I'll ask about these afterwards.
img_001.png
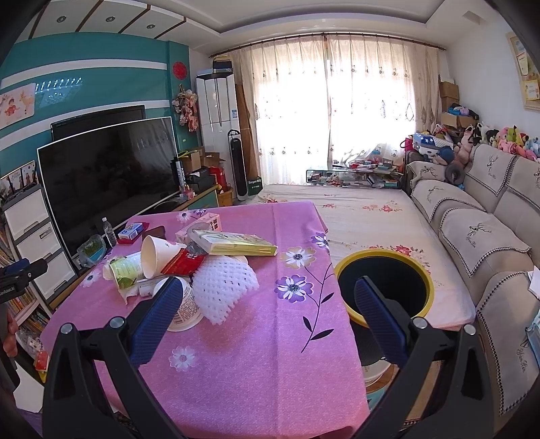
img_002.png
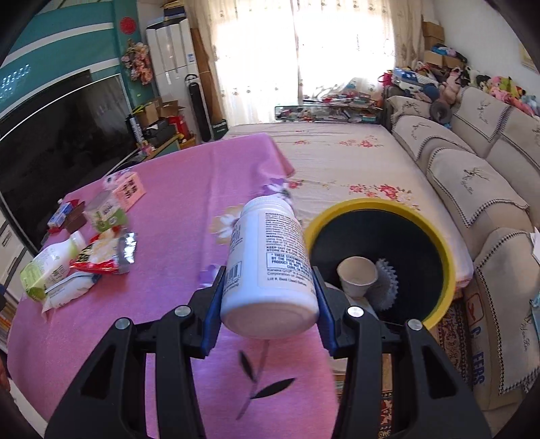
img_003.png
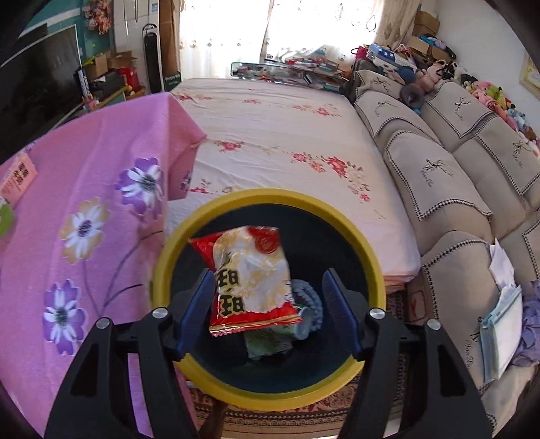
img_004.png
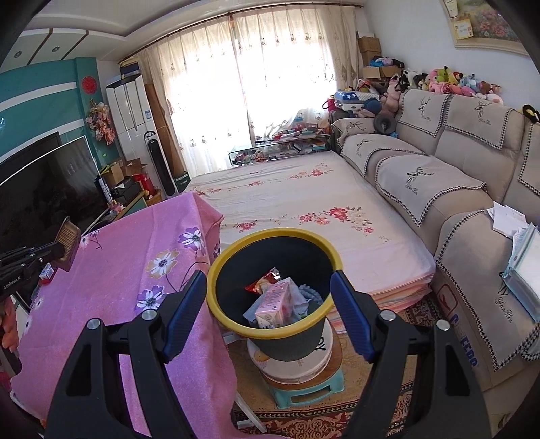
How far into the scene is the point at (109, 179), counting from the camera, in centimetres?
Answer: That's 166.9 centimeters.
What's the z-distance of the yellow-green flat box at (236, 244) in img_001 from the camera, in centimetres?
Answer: The depth is 34.8 centimeters.
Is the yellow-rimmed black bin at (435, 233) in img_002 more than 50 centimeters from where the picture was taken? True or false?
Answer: false
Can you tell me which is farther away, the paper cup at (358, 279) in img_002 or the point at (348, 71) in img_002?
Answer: That's the point at (348, 71) in img_002.
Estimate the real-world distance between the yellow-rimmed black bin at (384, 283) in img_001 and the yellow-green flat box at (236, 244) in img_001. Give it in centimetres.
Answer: About 39.5 centimeters, straight-line.
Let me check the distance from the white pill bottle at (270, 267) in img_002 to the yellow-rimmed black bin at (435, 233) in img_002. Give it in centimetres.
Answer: Straight line: 30.4 centimeters.
